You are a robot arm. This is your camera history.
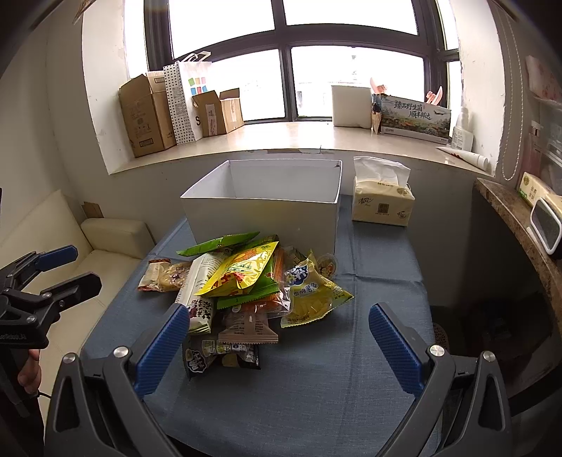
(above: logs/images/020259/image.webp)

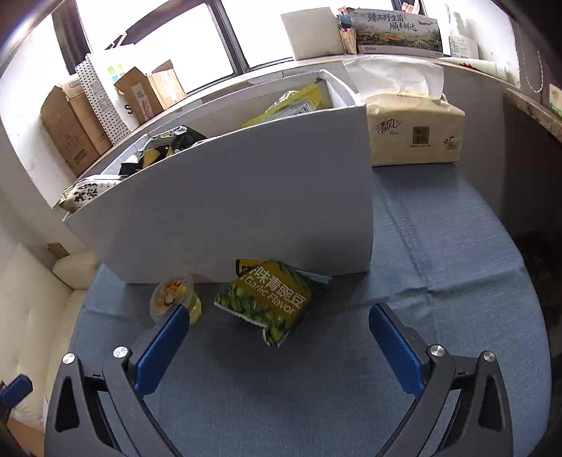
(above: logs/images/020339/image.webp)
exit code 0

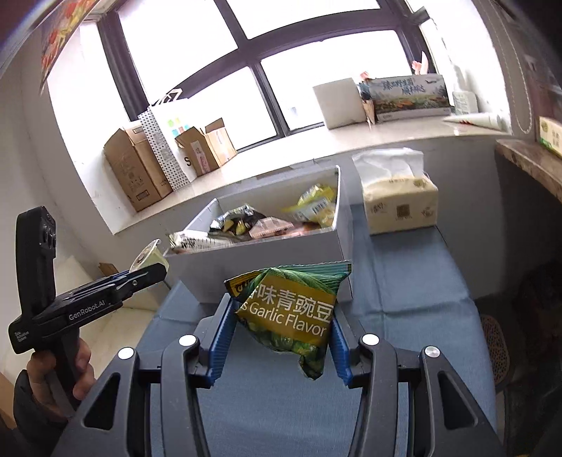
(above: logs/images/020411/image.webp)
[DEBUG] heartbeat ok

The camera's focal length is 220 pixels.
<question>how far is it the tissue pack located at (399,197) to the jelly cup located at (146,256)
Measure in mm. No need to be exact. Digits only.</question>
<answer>361</answer>
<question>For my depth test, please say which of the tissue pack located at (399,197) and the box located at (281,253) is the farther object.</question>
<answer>tissue pack</answer>
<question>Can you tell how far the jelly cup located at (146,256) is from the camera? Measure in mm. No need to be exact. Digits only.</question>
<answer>188</answer>
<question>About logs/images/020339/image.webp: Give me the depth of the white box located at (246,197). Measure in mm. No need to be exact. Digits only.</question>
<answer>110</answer>
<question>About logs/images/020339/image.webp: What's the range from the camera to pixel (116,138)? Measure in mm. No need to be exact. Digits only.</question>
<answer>558</answer>
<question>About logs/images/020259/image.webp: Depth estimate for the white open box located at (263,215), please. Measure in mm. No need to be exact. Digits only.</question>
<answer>347</answer>
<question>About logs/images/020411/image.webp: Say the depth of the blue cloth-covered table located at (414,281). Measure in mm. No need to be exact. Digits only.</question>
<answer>253</answer>
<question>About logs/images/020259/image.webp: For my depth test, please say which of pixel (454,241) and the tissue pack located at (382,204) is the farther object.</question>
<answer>pixel (454,241)</answer>
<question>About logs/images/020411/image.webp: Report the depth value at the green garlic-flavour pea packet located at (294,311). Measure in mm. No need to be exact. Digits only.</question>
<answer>93</answer>
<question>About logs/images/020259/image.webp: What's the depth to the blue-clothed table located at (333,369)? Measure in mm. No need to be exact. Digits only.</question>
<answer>231</answer>
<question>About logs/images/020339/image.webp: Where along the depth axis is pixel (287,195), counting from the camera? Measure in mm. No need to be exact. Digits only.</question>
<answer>107</answer>
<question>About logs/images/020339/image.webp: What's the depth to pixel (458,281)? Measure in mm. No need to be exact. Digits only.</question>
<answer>121</answer>
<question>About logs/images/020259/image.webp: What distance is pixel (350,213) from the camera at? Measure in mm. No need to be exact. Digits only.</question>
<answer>493</answer>
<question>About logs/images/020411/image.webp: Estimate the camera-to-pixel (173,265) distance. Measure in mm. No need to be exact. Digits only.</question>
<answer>337</answer>
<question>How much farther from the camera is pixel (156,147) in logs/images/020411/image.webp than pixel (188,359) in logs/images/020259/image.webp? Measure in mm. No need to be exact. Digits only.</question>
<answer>537</answer>
